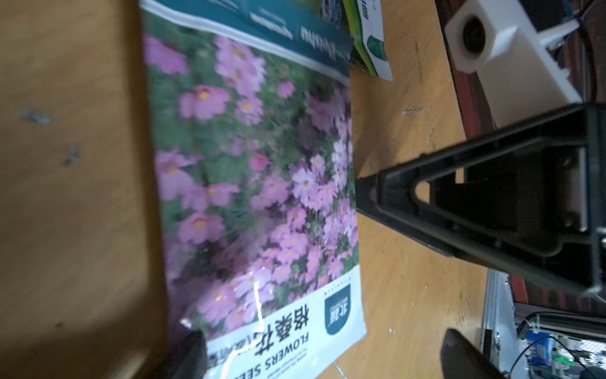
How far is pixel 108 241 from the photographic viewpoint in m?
0.09

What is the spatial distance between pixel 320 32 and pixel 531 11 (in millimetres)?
108

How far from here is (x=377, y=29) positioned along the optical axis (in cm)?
21.4

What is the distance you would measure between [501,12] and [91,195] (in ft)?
0.62

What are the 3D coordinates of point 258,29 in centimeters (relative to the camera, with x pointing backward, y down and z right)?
(-11.8, -6.3, -1.8)

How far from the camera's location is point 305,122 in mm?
138

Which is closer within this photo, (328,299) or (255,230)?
(255,230)

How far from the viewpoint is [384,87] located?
226 mm

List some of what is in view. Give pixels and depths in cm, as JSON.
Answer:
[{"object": "pink-flowered packet", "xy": [254, 190], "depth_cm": 11.6}]

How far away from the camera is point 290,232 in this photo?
0.13 meters

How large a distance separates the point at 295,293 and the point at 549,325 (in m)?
0.79

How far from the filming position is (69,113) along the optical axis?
0.08m

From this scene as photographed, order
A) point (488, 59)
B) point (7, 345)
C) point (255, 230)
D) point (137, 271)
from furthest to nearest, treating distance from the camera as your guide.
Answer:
1. point (488, 59)
2. point (255, 230)
3. point (137, 271)
4. point (7, 345)

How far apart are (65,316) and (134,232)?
0.03m

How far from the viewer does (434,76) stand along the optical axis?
1.088 feet

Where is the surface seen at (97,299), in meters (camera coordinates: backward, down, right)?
(-0.083, 0.029, -0.057)

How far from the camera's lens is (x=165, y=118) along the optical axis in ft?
0.31

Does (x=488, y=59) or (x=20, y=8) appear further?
(x=488, y=59)
